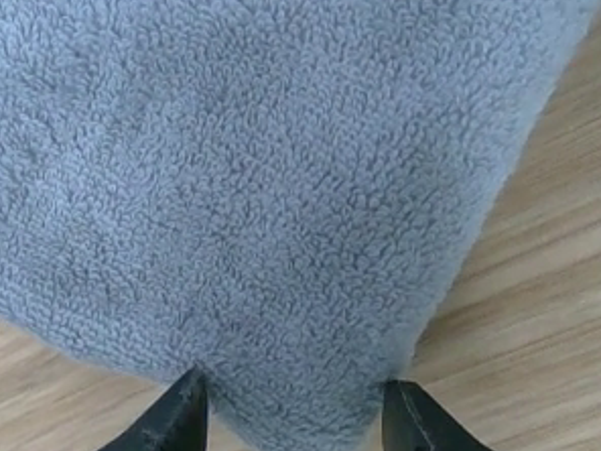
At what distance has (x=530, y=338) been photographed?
146 mm

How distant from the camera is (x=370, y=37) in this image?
0.418ft

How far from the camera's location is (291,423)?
0.149 meters

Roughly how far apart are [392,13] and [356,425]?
73 mm

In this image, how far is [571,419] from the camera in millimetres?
148

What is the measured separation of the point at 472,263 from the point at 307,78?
4.5 cm

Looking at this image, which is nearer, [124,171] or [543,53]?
[543,53]

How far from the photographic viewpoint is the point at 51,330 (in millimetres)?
159

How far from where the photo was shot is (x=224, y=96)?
136 mm

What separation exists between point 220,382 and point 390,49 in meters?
0.068

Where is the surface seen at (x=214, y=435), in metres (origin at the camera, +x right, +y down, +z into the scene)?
(-0.019, 0.046, 0.173)

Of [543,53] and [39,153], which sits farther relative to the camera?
[39,153]

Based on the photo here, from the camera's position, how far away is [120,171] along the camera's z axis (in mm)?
144

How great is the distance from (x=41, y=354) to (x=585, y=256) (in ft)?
0.391

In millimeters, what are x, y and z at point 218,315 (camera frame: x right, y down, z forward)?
(-15, 17, 147)

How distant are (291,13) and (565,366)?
3.15 inches

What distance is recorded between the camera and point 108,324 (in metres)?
0.154

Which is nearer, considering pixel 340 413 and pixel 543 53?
pixel 543 53

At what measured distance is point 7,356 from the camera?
0.603ft

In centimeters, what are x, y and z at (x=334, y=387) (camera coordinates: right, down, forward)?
(0.6, 3.0, 14.5)

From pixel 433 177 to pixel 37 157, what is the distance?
72mm
